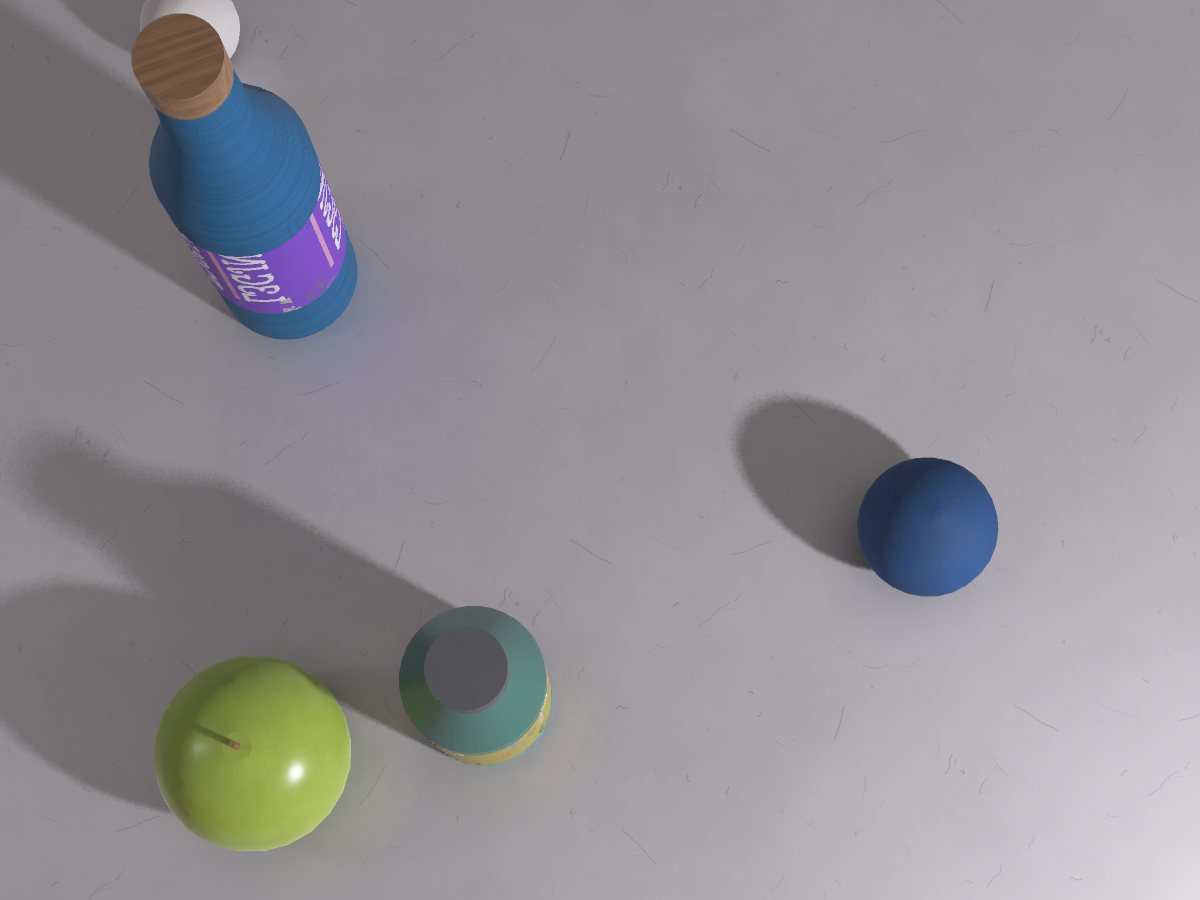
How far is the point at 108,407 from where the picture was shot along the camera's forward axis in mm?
864

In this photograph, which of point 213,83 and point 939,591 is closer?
point 213,83

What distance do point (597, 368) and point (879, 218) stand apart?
0.460ft

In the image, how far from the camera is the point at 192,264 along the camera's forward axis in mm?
878

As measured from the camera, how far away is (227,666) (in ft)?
2.578

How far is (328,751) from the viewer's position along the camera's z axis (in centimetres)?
77.8

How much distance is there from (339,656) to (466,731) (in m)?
0.117

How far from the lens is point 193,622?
844mm

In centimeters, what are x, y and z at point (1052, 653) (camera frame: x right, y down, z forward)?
(18.8, 8.5, 84.0)

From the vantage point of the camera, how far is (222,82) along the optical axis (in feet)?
2.153

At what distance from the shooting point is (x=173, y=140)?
0.691m

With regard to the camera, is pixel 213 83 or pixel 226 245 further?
pixel 226 245

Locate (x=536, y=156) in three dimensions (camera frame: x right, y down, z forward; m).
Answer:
(-0.028, -0.129, 0.888)

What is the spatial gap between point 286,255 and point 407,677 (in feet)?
0.549

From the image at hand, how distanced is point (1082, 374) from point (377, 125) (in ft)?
1.068

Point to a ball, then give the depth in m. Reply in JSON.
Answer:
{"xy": [927, 526], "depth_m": 0.794}

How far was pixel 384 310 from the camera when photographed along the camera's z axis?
34.38 inches

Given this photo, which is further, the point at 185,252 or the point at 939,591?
the point at 185,252
